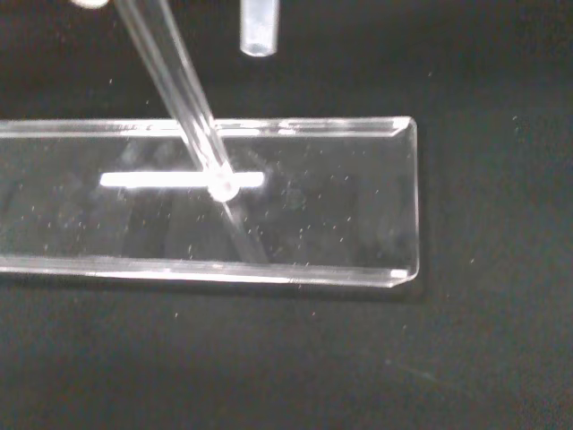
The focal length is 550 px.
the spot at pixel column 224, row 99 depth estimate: 33 cm
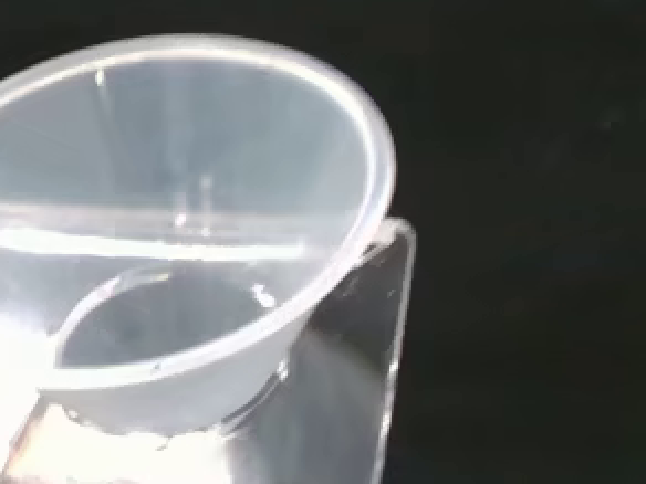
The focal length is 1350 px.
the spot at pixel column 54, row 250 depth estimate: 25 cm
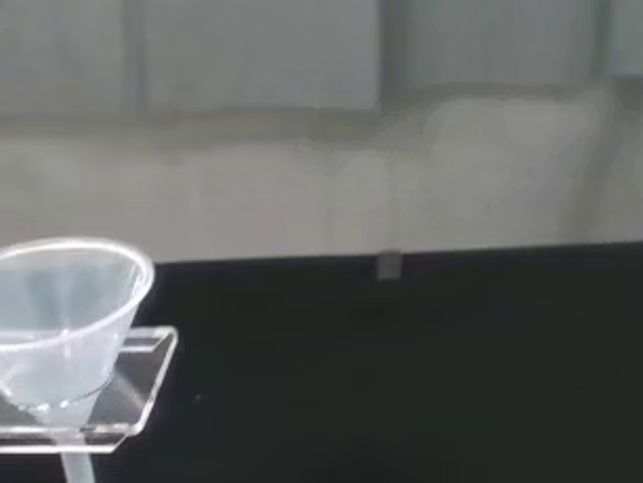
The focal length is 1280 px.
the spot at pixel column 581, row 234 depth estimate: 129 cm
